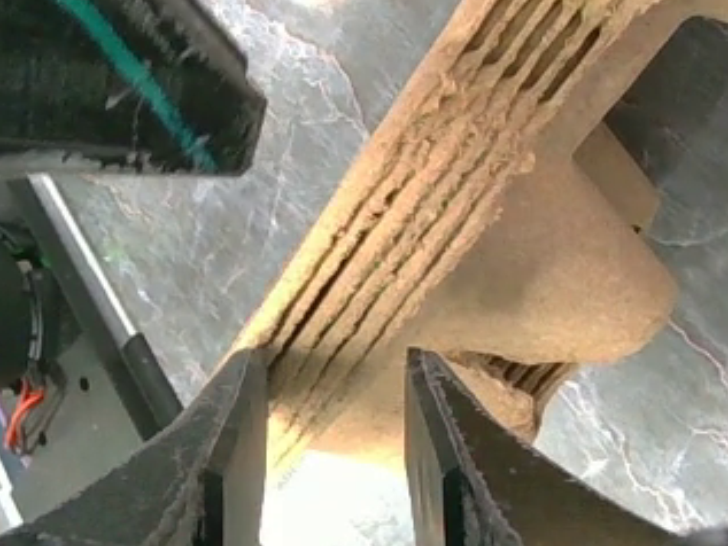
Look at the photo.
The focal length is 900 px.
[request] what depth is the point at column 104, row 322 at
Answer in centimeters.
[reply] Maybe 34 centimeters.
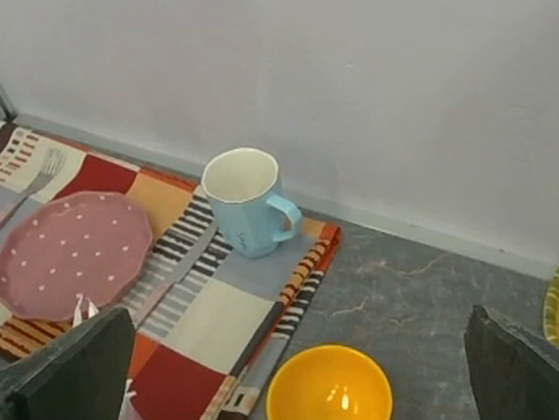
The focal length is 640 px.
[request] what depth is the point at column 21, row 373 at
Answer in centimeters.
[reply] Maybe 10 centimeters.
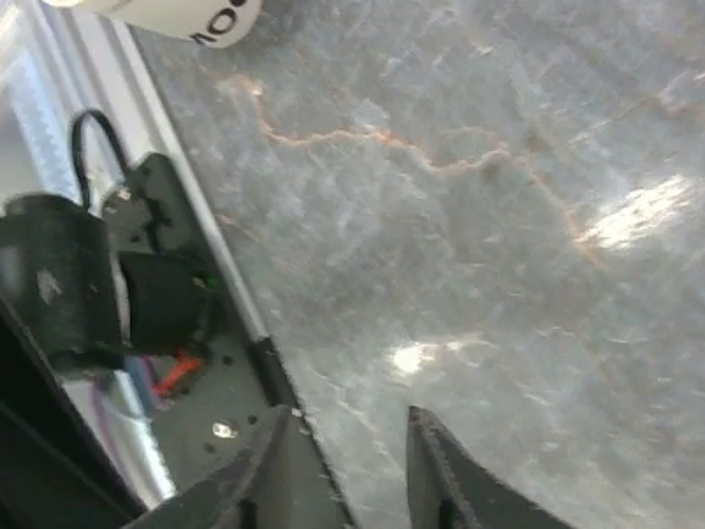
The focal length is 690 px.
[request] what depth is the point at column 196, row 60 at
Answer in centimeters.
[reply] Maybe 46 centimeters.
